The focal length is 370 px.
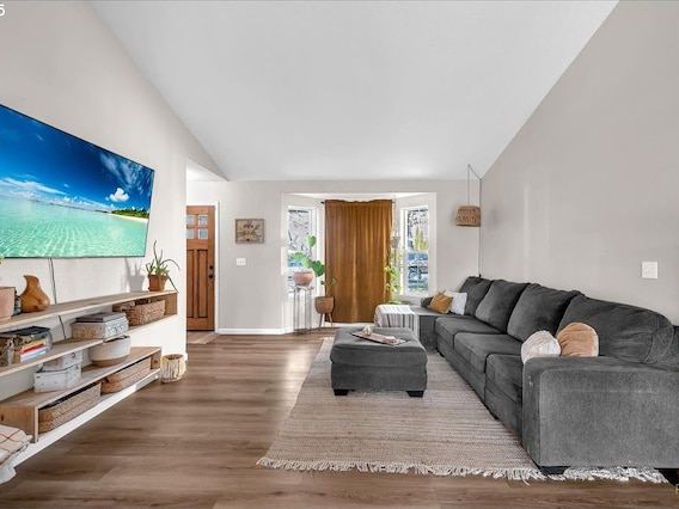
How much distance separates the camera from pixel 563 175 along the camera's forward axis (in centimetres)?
365

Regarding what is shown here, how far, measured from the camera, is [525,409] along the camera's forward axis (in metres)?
2.31

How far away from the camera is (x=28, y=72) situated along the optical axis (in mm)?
2321

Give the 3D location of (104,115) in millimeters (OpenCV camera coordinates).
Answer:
(-1917, -1137, 3000)

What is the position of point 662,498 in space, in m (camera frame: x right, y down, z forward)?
(1.71, 1.29, 2.00)

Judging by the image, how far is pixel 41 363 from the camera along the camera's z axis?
7.61 feet

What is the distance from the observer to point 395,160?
517cm

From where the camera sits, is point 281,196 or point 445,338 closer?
point 445,338

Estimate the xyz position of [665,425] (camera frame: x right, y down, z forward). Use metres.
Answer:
(1.83, 0.97, 2.13)

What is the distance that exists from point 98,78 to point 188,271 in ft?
11.2

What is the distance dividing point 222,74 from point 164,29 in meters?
0.61

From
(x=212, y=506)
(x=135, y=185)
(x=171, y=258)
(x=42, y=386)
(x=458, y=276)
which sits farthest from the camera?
(x=458, y=276)

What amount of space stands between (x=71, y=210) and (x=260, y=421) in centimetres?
202

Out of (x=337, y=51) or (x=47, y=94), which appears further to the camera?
(x=337, y=51)

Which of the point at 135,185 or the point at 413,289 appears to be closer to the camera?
the point at 135,185

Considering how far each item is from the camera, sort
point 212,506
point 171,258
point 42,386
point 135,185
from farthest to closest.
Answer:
point 171,258 > point 135,185 > point 42,386 > point 212,506

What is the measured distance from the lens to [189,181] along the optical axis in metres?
5.73

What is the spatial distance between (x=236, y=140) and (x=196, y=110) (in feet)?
2.22

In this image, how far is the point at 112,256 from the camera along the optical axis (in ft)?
9.87

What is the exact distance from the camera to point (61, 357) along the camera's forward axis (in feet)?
7.91

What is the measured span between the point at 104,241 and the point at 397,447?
2654 millimetres

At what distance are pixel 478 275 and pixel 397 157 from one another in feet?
7.18

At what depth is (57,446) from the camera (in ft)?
8.03
